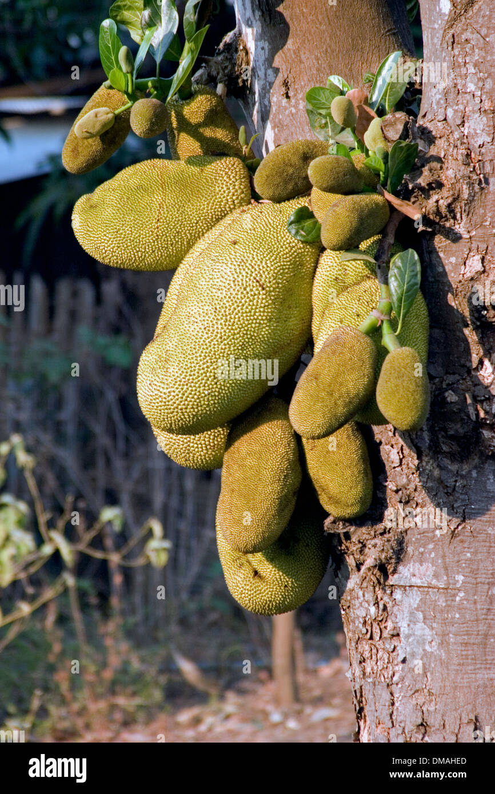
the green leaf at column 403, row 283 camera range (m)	1.791
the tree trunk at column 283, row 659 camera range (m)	4.847
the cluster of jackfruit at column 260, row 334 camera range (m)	1.961
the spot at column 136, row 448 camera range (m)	5.649
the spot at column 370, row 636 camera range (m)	1.953
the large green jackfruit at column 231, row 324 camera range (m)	1.965
